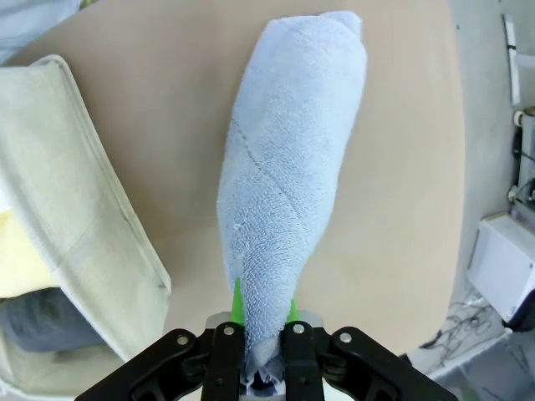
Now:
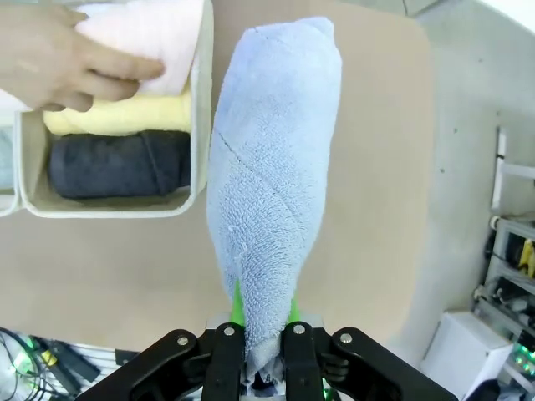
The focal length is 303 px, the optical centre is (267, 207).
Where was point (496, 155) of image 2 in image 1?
[507, 46]
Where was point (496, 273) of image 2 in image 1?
[528, 175]
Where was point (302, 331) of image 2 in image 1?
on the gripper
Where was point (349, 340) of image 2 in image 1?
on the gripper
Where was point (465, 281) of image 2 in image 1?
[497, 184]
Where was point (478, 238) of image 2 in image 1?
[504, 137]
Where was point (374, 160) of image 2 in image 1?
[386, 185]
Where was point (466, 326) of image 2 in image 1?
[506, 234]
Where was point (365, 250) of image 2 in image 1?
[390, 283]
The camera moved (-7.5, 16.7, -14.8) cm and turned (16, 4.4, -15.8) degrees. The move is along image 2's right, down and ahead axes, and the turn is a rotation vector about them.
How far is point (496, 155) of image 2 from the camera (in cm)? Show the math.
Same point in image 1: (507, 46)
Lens distortion: too large to triangulate
Depth ≈ 150.1 cm
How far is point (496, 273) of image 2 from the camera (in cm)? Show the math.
Same point in image 1: (528, 175)
Lens distortion: too large to triangulate
Depth ≈ 155.9 cm
